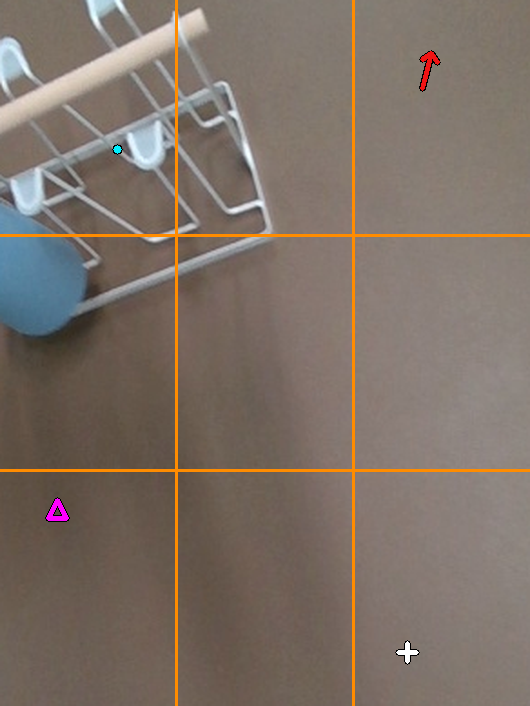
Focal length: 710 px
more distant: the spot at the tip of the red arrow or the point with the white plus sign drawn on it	The spot at the tip of the red arrow
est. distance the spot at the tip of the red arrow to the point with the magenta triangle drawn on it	446 millimeters
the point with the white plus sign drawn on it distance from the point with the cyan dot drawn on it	442 millimeters
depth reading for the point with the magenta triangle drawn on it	554 millimeters
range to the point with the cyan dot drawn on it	581 millimeters
